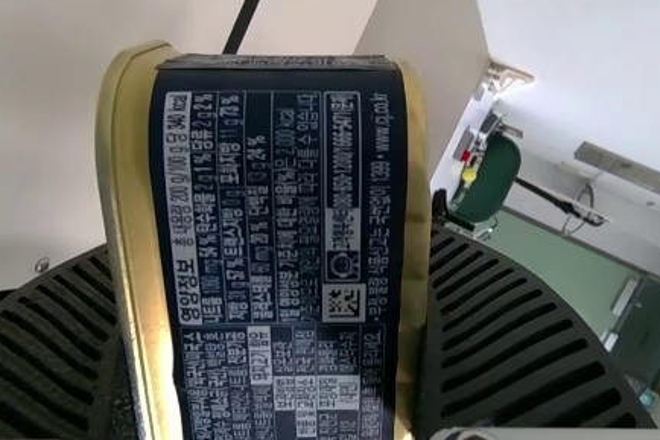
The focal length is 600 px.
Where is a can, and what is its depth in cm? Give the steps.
Pixel: (277, 280)
Edges: (117, 292), (427, 277)
Apparent size = sqrt((427 - 117)**2 + (292 - 277)**2) = 310 px
Physical size ~ 4.9 cm
Distance = focal length * physical size / apparent size = 600 * 4.9 / 310 = 9.5 cm
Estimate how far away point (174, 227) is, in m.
0.091
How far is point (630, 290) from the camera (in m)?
4.927
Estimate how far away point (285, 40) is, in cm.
71.1
